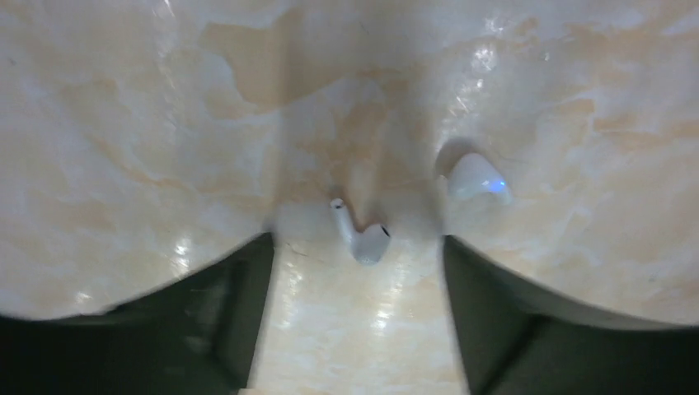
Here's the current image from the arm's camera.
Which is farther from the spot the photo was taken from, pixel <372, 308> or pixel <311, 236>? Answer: Pixel <372, 308>.
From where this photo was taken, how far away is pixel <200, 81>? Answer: 11.3cm.
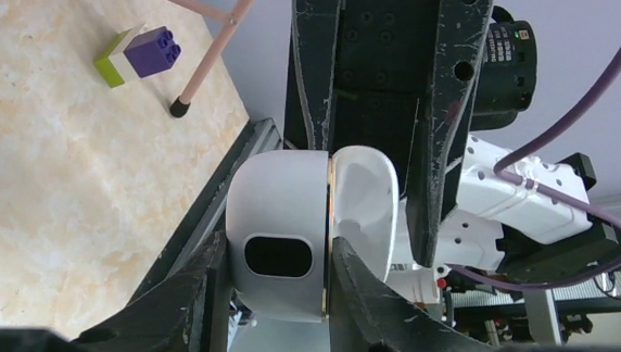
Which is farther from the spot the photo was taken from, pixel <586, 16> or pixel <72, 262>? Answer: Pixel <586, 16>.
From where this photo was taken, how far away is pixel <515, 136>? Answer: 77.8cm.
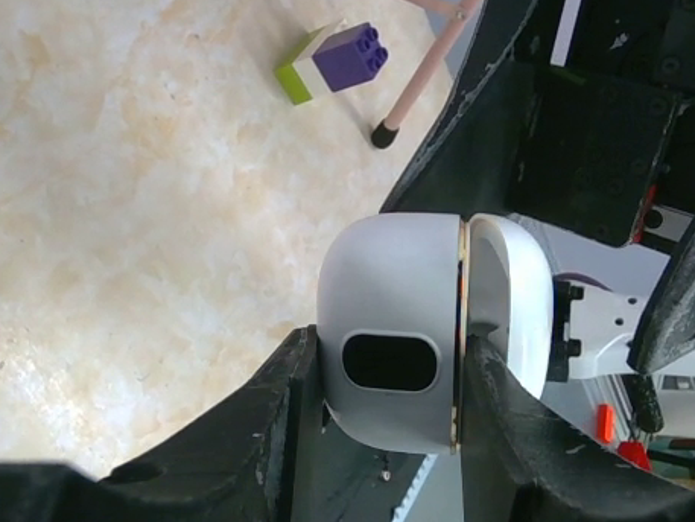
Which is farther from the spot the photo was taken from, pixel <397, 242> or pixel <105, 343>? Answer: Pixel <105, 343>.
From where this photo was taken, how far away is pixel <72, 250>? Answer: 37.6cm.
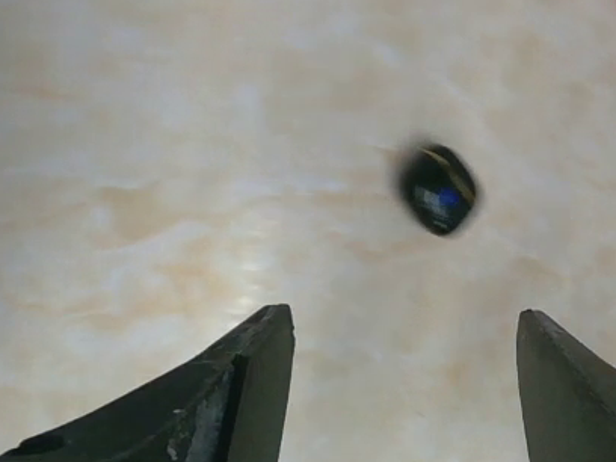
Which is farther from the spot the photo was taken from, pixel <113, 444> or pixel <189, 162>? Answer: Pixel <189, 162>.
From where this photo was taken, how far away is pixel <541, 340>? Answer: 11.6cm.
